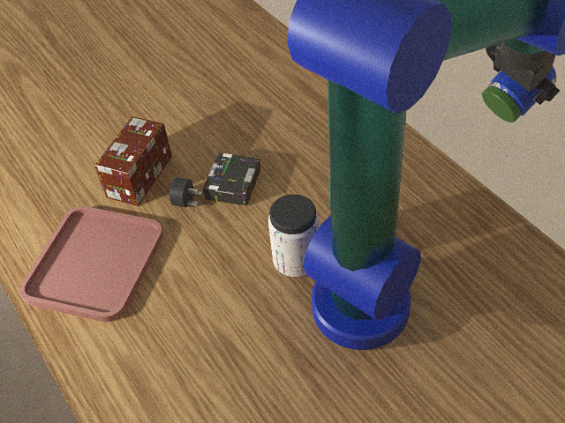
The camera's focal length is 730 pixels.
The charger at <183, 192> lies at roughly 1184 mm from the camera.
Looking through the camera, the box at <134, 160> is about 1182 mm away.
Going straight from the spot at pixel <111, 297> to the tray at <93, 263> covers 75 mm.
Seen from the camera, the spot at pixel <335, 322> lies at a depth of 1010 mm.
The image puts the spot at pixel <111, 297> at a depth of 1103 mm.
